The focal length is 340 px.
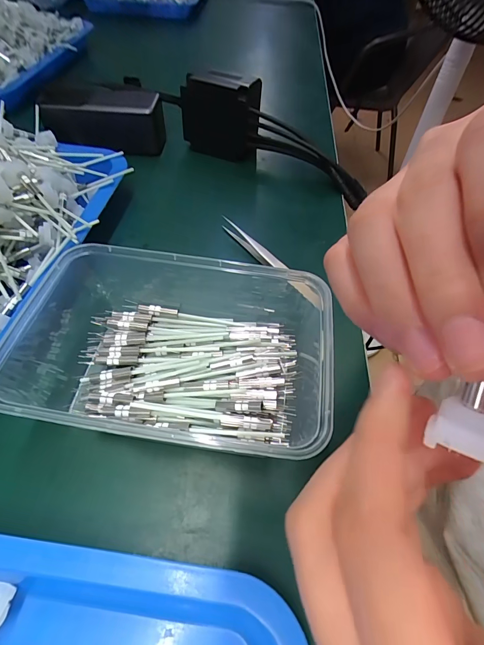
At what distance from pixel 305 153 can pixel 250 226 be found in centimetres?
11.6

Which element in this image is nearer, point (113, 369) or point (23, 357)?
point (113, 369)

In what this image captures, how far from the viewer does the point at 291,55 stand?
0.537 m

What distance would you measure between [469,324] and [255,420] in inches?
5.49

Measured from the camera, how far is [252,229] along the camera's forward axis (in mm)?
326

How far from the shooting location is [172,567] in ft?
0.491

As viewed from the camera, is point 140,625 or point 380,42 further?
point 380,42

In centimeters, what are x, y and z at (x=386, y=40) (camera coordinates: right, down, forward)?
(56.8, -110.5, 133.8)

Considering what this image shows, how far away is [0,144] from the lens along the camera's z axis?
0.276 metres

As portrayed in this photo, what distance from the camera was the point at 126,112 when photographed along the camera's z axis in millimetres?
370

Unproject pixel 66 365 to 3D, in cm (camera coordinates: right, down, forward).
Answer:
(-11.7, 2.9, 22.9)

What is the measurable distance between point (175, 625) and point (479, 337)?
0.182 metres

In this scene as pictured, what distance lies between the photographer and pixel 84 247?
0.711 ft

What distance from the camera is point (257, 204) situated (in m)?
0.365

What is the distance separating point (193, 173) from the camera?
400mm

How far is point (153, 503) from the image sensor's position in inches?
7.43

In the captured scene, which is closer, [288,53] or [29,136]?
[29,136]

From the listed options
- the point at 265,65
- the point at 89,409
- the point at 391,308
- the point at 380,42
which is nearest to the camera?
the point at 391,308

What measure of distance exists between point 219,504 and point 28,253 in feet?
0.744

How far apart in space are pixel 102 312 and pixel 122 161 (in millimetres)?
181

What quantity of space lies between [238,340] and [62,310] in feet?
0.439

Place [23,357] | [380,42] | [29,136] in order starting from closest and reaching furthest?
[23,357]
[29,136]
[380,42]

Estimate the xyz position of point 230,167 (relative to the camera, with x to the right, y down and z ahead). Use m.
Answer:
(-0.014, -0.184, 0.406)
